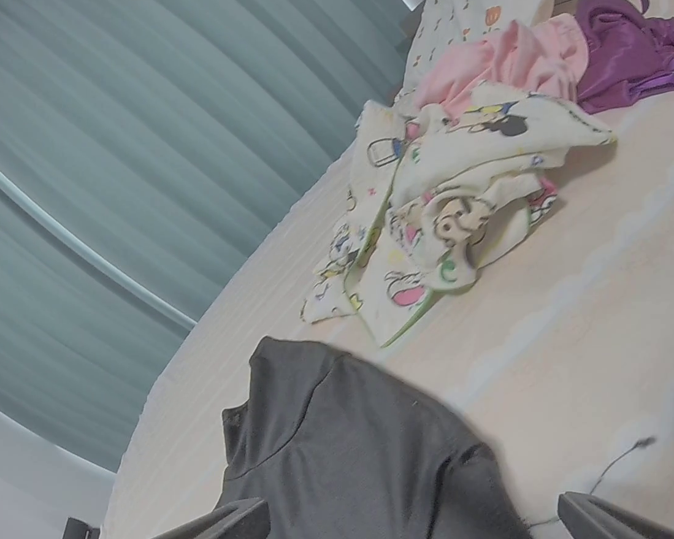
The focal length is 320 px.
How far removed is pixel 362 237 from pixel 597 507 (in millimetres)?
258

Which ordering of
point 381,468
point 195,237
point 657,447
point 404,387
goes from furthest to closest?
point 195,237 > point 404,387 > point 381,468 > point 657,447

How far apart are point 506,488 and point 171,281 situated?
170.0 cm

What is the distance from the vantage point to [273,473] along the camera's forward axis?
8.44 inches

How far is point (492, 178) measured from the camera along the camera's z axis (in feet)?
0.592

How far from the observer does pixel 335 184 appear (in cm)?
82.5

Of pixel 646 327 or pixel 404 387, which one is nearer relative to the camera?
pixel 646 327

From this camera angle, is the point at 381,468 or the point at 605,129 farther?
the point at 605,129

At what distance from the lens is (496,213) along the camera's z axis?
0.640 feet

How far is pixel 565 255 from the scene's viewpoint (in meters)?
0.155

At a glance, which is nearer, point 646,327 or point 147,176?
point 646,327

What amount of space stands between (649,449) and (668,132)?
0.224 metres

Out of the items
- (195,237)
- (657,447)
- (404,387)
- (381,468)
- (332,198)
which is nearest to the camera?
(657,447)

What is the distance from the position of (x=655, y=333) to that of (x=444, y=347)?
11.6cm

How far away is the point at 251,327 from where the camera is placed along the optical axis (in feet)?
1.793

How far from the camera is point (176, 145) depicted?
4.455 feet

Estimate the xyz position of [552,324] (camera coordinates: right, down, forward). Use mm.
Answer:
(106, 24, 133)

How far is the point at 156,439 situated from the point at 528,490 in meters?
0.844

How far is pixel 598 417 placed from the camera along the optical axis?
8.7 centimetres

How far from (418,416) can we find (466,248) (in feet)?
0.368

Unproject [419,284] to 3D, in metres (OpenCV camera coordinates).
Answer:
(0.062, 0.011, 0.235)

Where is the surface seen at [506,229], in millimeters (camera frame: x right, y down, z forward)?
(110, -31, 193)

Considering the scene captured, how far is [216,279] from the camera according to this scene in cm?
157.2
